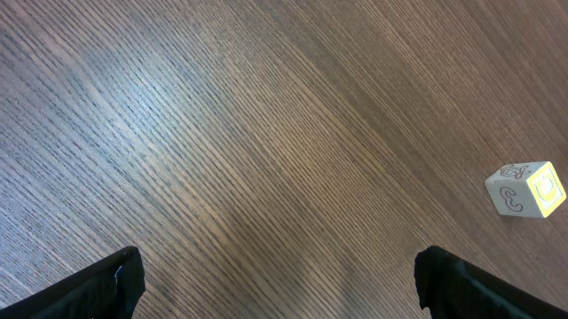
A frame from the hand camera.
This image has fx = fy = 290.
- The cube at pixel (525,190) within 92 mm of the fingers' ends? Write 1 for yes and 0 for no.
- 0
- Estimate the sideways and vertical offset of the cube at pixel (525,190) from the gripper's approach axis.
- 166 mm right / 32 mm down
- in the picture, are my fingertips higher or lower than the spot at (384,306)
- higher
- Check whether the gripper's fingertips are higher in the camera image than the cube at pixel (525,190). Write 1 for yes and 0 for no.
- 0
